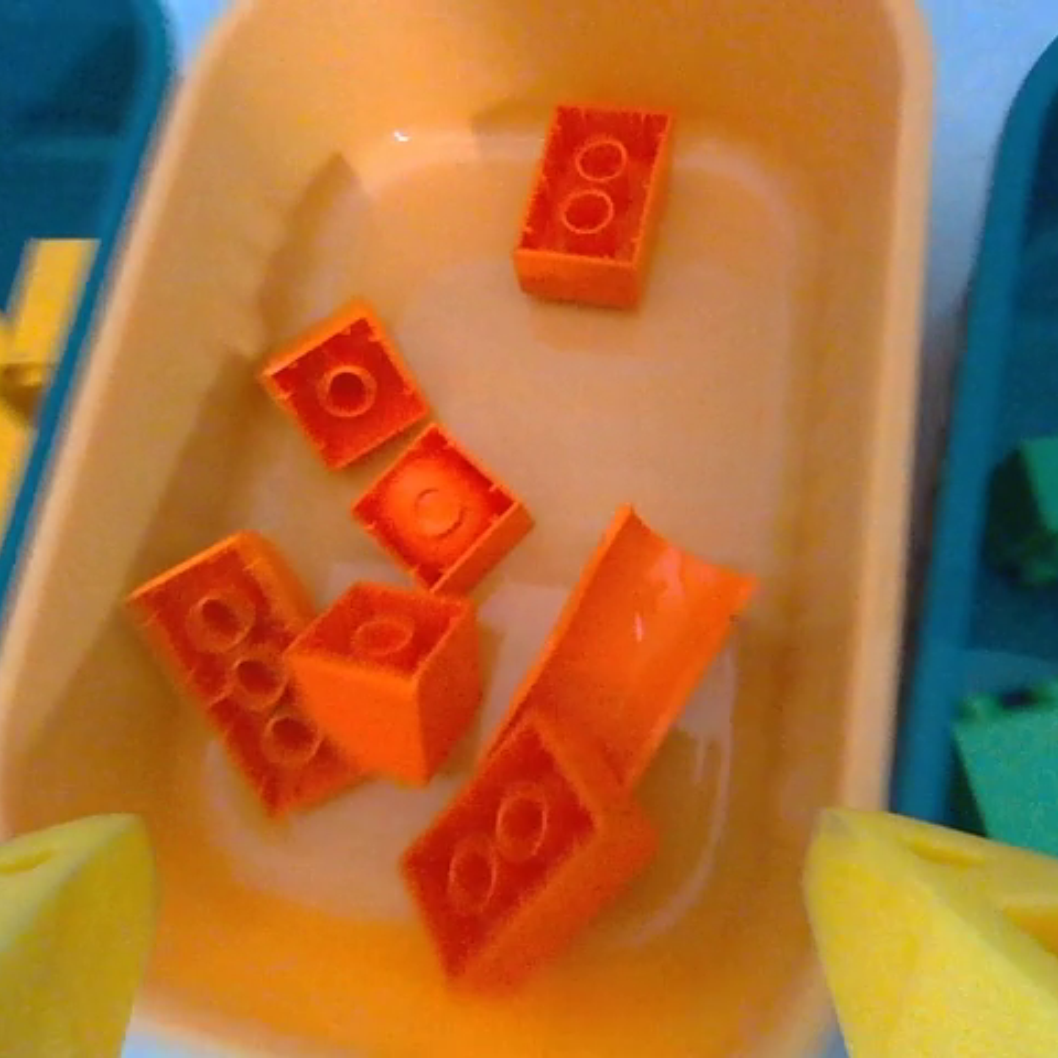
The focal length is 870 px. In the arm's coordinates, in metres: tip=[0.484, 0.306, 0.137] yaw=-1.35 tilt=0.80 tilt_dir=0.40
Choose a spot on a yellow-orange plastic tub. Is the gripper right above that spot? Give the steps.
Yellow-orange plastic tub: at (133, 441)
Where the gripper would land: (554, 843)
Gap right in the picture ≈ -0.090 m
Gap up in the picture ≈ 0.086 m
Picture right, in the arm's axes = (cos(yaw), sin(yaw)) = (cos(-1.35), sin(-1.35)) = (0.219, -0.976)
Picture up, in the arm's axes = (-sin(yaw), cos(yaw)) = (0.976, 0.219)
Move = gap right × picture right + gap up × picture up = -0.090 × (0.219, -0.976) + 0.086 × (0.976, 0.219) = (0.064, 0.107) m
Target = tip + move = (0.484, 0.306) + (0.064, 0.107) = (0.548, 0.413) m
Distance to move = √(0.064² + 0.107²) = 0.125 m
Lined up (within 0.02 m)? 0.125 ≥ 0.02, so no
